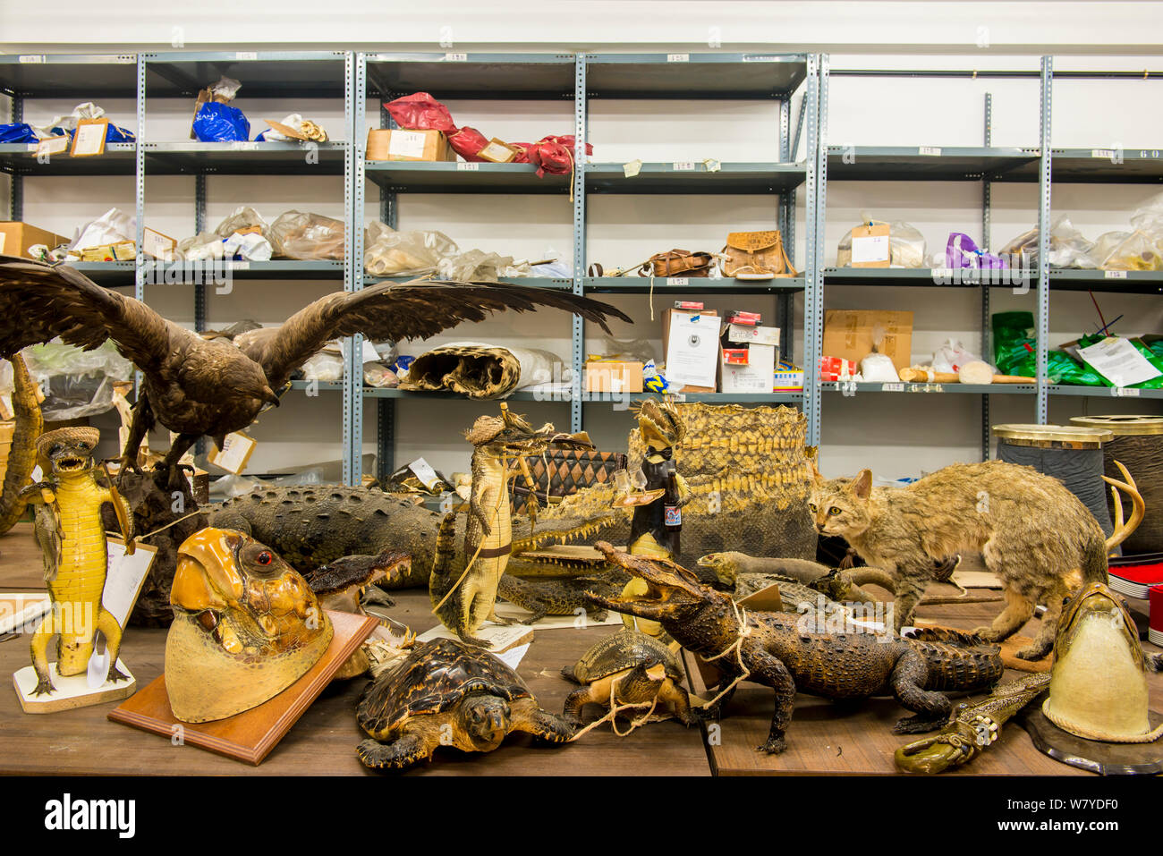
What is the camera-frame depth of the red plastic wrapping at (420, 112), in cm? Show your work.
Edges: (384, 107), (450, 114)
Real size parallel to the image plane ≈ 33.3 cm
Size in the image = sqrt((450 - 384)^2 + (114 - 107)^2) = 66 px
Focal length ≈ 680 px
Depth = focal length * real size / size in the image = 680 * 33.3 / 66 = 343.1 cm
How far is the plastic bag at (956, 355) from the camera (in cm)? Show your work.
Edges: (932, 359), (980, 359)
Real size parallel to the image plane ≈ 25.5 cm
Size in the image = 980 - 932 = 48 px
Depth = focal length * real size / size in the image = 680 * 25.5 / 48 = 361.2 cm
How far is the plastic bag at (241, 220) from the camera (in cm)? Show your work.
Edges: (214, 231), (268, 225)
Real size parallel to the image plane ≈ 27.2 cm
Size in the image = sqrt((268 - 214)^2 + (231 - 225)^2) = 54 px
Depth = focal length * real size / size in the image = 680 * 27.2 / 54 = 342.5 cm
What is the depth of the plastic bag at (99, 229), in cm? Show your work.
Edges: (73, 239), (135, 228)
Real size parallel to the image plane ≈ 33.2 cm
Size in the image = sqrt((135 - 73)^2 + (239 - 228)^2) = 63 px
Depth = focal length * real size / size in the image = 680 * 33.2 / 63 = 358.3 cm
